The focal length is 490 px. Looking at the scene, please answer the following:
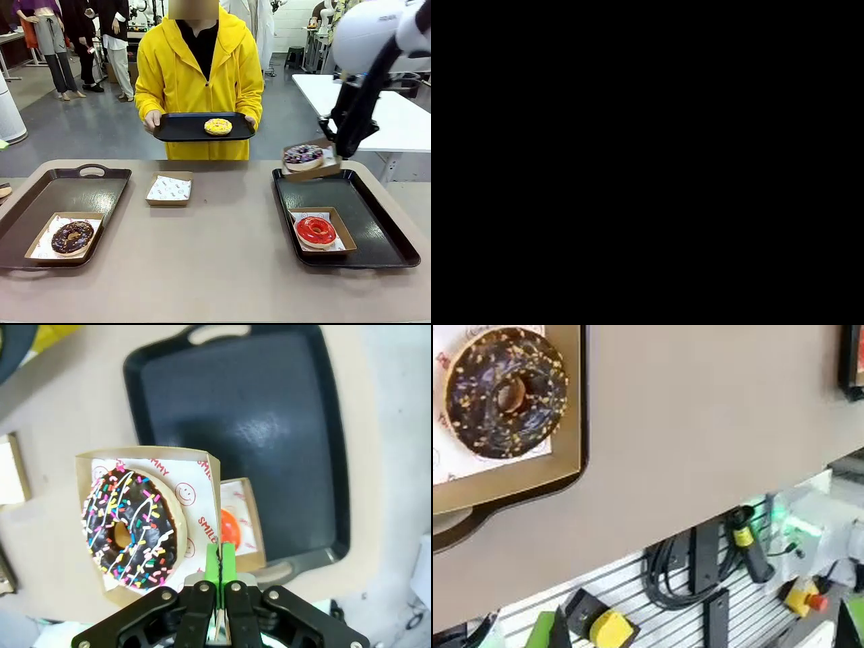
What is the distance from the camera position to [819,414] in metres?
0.71

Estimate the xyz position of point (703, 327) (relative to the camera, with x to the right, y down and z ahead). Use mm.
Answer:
(55, -165, 489)

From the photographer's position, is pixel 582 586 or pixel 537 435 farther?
pixel 582 586

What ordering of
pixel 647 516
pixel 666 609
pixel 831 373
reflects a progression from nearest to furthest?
pixel 647 516 < pixel 831 373 < pixel 666 609

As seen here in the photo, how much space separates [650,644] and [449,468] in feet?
1.88

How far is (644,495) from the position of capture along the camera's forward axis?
0.50m

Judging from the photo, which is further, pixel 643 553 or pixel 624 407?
pixel 643 553

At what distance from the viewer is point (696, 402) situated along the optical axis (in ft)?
1.69

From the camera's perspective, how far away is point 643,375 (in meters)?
0.46

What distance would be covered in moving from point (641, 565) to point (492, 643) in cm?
26.5

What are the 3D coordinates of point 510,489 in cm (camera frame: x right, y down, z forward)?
(-10.2, 0.3, 35.3)

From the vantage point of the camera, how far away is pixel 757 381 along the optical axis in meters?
0.57

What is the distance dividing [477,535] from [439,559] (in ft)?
0.12

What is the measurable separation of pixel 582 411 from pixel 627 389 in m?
0.07

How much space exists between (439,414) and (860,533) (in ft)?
2.73

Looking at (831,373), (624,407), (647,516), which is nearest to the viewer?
(624,407)

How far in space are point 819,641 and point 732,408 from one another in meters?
0.92

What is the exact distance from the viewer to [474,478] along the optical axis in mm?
349

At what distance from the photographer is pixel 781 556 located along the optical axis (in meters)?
1.00

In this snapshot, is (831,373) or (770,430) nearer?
(770,430)

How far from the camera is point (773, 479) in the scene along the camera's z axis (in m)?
0.66

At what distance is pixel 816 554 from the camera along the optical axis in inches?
38.94

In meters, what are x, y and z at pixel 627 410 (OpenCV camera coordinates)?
(-0.020, -0.070, 0.452)
